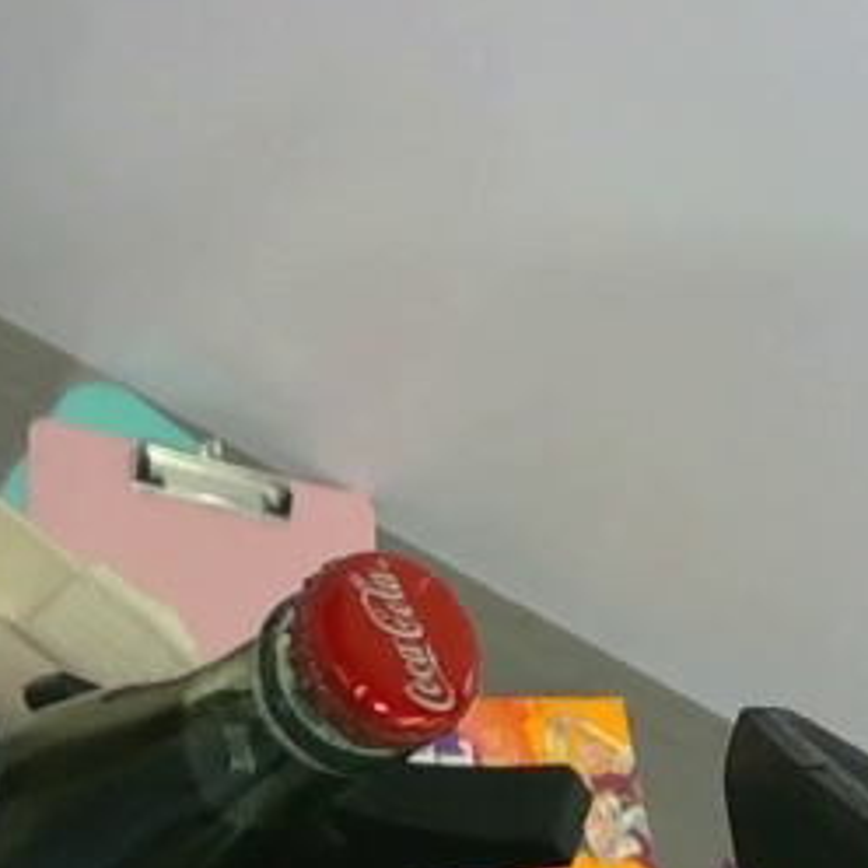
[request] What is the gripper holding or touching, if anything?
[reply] It seems to have a dark glass Coca-Cola bottle at its jaws, though the grip itself isn't clear.
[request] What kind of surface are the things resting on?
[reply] A grey-brown, wood-like surface
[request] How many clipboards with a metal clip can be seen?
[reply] There is one clipboard with a metal clip.
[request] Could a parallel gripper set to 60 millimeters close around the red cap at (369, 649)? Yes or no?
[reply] Yes
